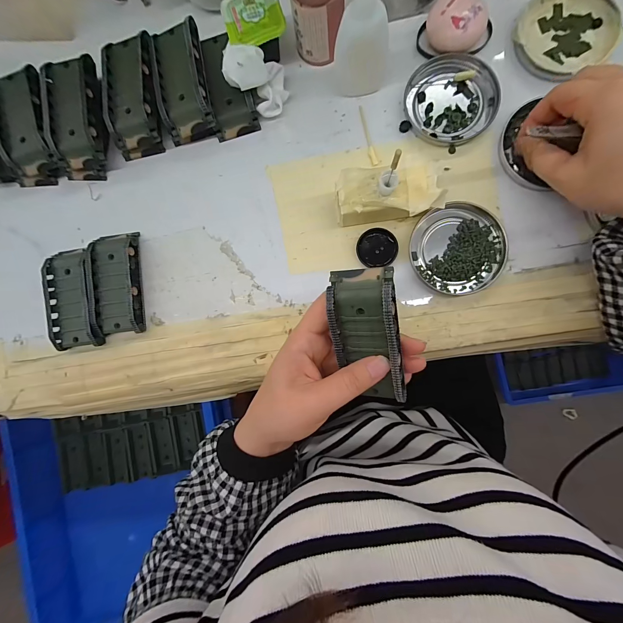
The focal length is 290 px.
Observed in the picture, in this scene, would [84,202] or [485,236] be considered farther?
[84,202]

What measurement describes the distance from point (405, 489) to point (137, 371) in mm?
248

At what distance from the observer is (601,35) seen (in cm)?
25.4

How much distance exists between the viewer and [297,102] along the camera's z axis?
0.278 m

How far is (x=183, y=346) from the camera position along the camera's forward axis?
0.901 ft

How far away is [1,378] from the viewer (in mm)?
298

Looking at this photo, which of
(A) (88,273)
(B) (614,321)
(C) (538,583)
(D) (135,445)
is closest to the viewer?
(C) (538,583)

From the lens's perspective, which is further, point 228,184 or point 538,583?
point 228,184

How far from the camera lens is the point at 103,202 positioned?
0.299 metres

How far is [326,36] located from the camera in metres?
0.253

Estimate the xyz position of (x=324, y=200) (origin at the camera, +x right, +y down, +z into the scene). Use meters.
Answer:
(0.012, -0.104, 0.274)

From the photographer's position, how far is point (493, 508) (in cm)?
17.8

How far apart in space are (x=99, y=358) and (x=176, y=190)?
18.0 centimetres

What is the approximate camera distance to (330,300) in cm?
19.5

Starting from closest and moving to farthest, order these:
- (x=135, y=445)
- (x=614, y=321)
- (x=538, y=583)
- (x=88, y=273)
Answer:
(x=538, y=583), (x=614, y=321), (x=88, y=273), (x=135, y=445)

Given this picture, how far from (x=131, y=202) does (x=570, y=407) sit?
125.7 centimetres

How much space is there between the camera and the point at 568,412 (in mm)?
935

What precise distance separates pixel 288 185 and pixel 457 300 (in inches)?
7.37

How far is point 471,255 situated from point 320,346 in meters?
0.155

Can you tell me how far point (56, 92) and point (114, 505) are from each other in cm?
69.7

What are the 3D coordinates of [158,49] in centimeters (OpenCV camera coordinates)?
(-14.1, -24.3, 27.2)

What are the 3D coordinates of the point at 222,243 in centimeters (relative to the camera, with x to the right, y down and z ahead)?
(-8.6, -6.5, 28.2)
